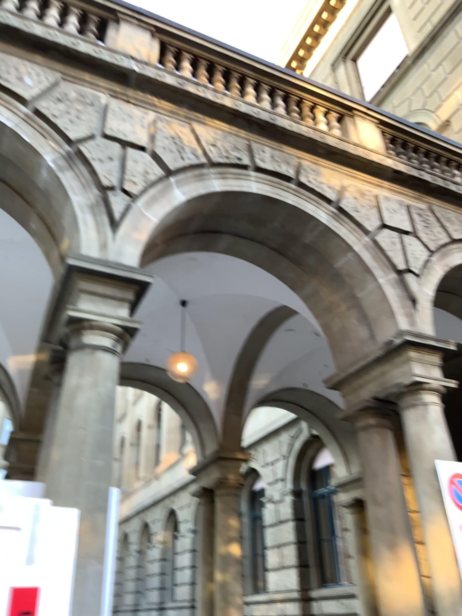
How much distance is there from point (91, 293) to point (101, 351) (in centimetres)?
44

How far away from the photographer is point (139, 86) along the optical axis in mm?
4836

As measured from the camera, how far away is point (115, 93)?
4711mm

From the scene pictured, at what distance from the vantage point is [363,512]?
496 centimetres

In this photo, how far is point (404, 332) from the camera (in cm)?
491

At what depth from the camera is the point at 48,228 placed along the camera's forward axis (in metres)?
4.57

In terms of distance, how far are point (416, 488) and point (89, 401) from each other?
2.80 m

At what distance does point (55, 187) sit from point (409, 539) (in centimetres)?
407

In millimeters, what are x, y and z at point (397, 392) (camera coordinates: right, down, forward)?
(1532, 830, 4742)

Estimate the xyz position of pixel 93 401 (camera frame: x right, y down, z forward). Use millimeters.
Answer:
(-846, 623, 3217)

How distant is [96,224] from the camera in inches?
156

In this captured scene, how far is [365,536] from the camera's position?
16.0 ft

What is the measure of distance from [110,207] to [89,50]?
4.96 ft

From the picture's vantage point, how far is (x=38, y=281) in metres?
4.43

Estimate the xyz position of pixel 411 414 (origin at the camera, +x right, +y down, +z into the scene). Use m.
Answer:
(1.59, 0.98, 4.52)

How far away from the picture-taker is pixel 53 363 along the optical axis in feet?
12.9
